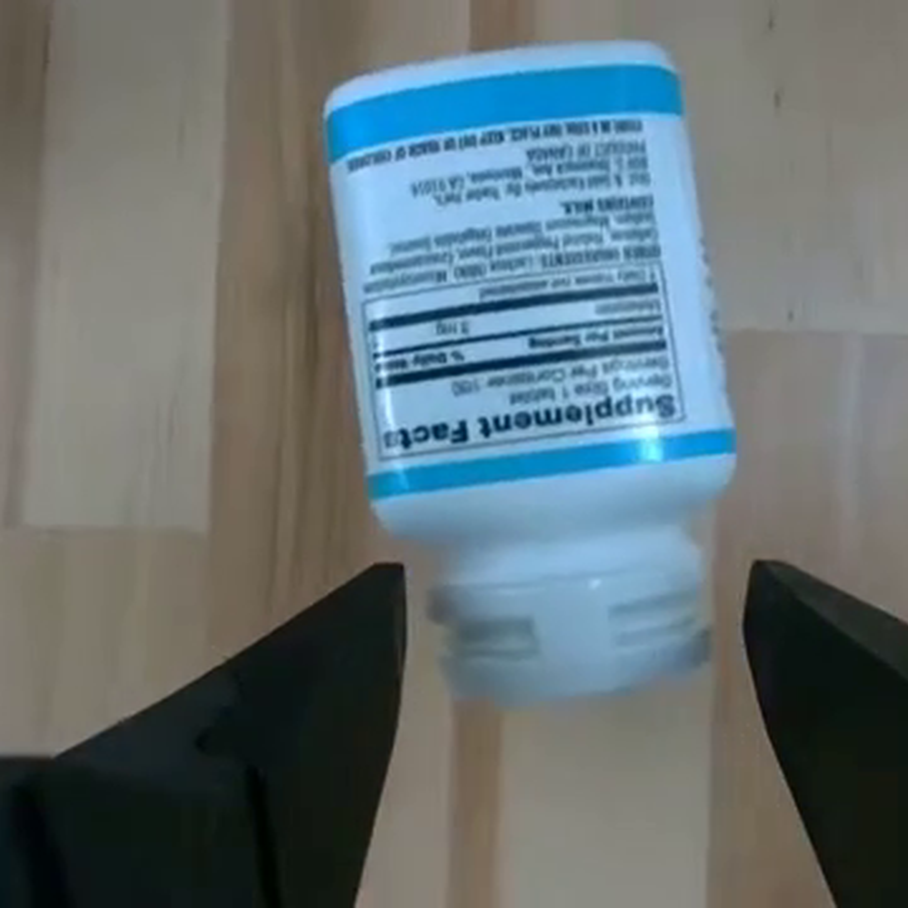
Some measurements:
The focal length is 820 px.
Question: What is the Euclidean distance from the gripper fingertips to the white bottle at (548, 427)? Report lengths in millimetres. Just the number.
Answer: 26

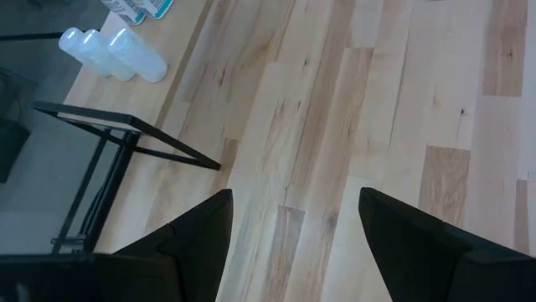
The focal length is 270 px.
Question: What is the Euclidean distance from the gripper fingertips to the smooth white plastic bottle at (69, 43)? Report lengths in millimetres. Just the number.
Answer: 368

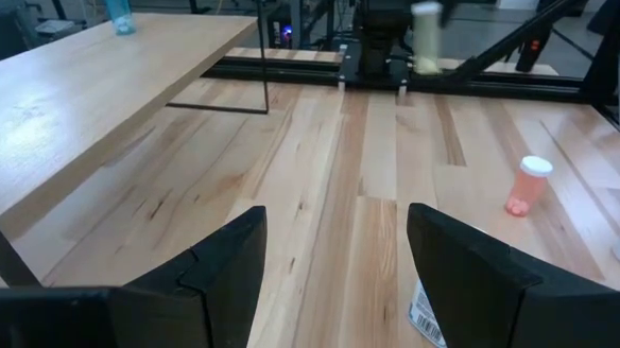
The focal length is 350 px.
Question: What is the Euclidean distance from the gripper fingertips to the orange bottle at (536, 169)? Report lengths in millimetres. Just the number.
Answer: 304

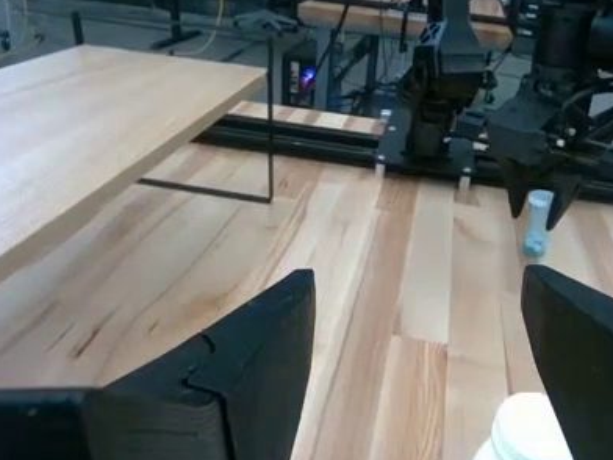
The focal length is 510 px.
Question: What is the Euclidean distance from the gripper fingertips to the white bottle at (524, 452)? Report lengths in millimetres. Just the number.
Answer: 153

